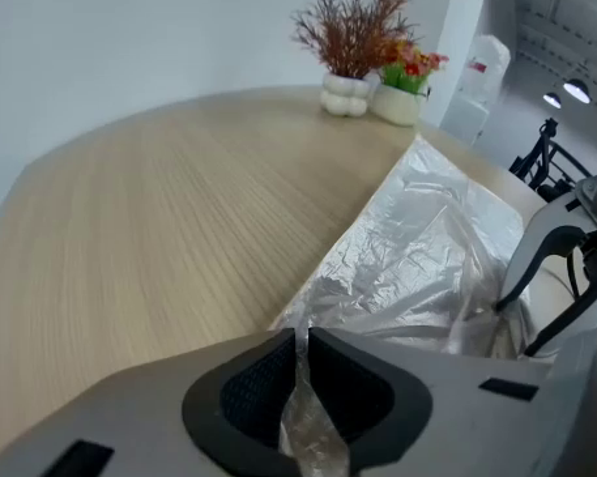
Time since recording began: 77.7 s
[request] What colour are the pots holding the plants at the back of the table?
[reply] The pots are white.
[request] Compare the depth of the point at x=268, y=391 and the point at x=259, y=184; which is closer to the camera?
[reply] the point at x=268, y=391
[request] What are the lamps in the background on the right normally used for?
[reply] They are normally used to light up a room.
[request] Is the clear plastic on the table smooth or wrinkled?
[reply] Wrinkled
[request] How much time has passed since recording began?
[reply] 77.7 seconds have passed since recording began.
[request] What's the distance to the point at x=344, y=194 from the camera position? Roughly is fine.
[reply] 20 cm
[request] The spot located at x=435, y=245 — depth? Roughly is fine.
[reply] 16 cm
